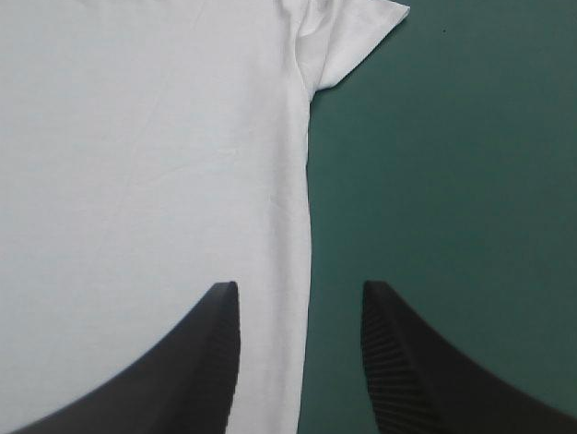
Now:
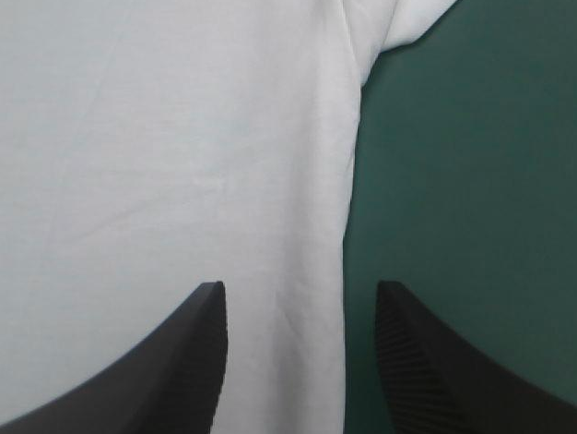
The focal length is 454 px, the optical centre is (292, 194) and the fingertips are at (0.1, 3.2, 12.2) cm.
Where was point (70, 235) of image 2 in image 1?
[141, 181]
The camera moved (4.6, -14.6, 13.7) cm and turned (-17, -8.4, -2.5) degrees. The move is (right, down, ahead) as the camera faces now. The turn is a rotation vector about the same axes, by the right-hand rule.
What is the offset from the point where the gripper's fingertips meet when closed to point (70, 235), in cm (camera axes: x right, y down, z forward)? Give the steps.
In image 1: (141, 181)
Lens distortion: small
With the camera's turn undone = (141, 181) rotated by (17, 8.4, 2.5) degrees = (210, 38)
Disparity in y = 38 - 235 = -197 px
Pixels from centre = 38 - 194 = -156 px
Depth = (focal length * move down - pixels from centre * move ahead) / disparity = (454 * (-14.6) - (-156) * 13.7) / (-197) = (-6628.4 - (-2137.2)) / (-197) = -4491.2 / (-197) = 22.8 cm
Right of the camera ~ -11.0 cm
Down from the camera ~ 2.0 cm
From the fingertips = (right, down, depth) - fingertips = (-11.0, 2.0, 22.8) - (0.1, 3.2, 12.2) = (-11.1, -1.2, 10.6) cm
Is that point where the fingertips would close? no
